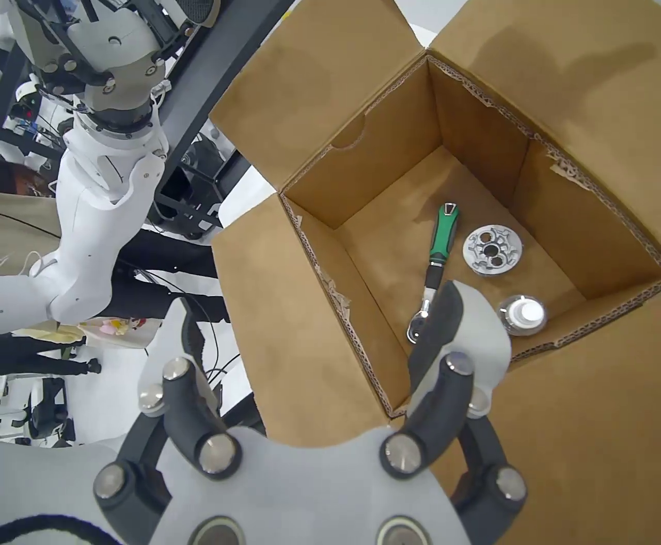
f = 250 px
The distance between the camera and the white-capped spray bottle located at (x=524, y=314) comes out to 19.1 cm.
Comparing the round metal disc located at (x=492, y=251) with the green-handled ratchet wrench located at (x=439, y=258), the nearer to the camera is the round metal disc.
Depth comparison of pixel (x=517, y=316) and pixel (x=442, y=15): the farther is pixel (x=442, y=15).
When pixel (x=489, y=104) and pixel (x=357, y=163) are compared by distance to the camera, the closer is pixel (x=489, y=104).
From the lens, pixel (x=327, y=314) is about 25.8 cm away.
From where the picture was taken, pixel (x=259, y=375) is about 26.2 cm away.
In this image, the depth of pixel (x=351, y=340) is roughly 24.6 cm.
